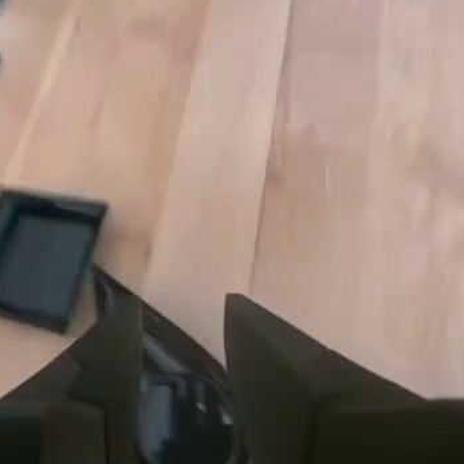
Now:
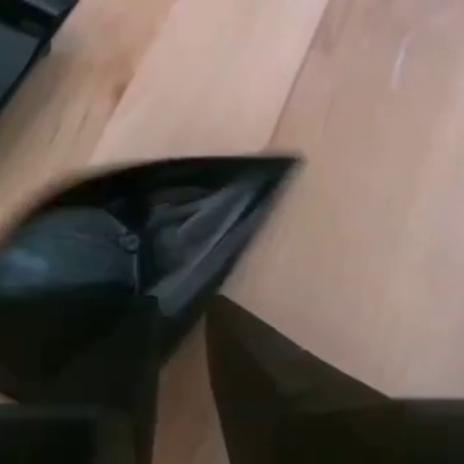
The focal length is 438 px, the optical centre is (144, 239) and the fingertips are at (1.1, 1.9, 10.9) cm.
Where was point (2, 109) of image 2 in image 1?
[79, 285]
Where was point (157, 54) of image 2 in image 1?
[167, 221]
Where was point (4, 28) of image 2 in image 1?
[72, 224]
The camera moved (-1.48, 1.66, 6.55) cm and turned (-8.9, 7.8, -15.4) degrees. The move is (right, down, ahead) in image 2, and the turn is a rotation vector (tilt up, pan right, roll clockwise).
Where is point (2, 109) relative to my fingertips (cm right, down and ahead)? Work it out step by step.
Same point in image 1: (79, 285)
Lens distortion: small
Without the rotation = (79, 285) rotated by (8.9, -7.8, 15.4) degrees = (16, 190)
Shift in y = 190 - 109 = 81 px
Pixels from centre = 190 - 239 = -49 px
Depth = (focal length * move down - pixels from centre * move ahead) / shift = (438 * 1.66 - (-49) * 6.55) / 81 = (727.08 - (-320.95)) / 81 = 1048.03 / 81 = 12.9 cm
Right of the camera = (x - centre x) * depth / focal length = (2 - 144) * 12.9 / 438 = -4.2 cm
Down from the camera = (y - centre y) * depth / focal length = (109 - 239) * 12.9 / 438 = -3.8 cm
From the fingertips = (right, down, depth) - fingertips = (-4.2, -3.8, 12.9) - (1.1, 1.9, 10.9) = (-5.3, -5.7, 2.0) cm
Between the fingers? no
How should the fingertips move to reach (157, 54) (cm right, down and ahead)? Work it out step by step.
Same point in image 1: (167, 221)
Lens distortion: small
Without the rotation = (167, 221) rotated by (8.9, -7.8, 15.4) degrees = (121, 151)
Shift in y = 151 - 54 = 97 px
Pixels from centre = 151 - 239 = -88 px
Depth = (focal length * move down - pixels from centre * move ahead) / shift = (438 * 1.66 - (-88) * 6.55) / 97 = (727.08 - (-576.4)) / 97 = 1303.48 / 97 = 13.4 cm
Right of the camera = (x - centre x) * depth / focal length = (157 - 144) * 13.4 / 438 = 0.4 cm
Down from the camera = (y - centre y) * depth / focal length = (54 - 239) * 13.4 / 438 = -5.7 cm
From the fingertips = (right, down, depth) - fingertips = (0.4, -5.7, 13.4) - (1.1, 1.9, 10.9) = (-0.7, -7.6, 2.5) cm
Between the fingers? no
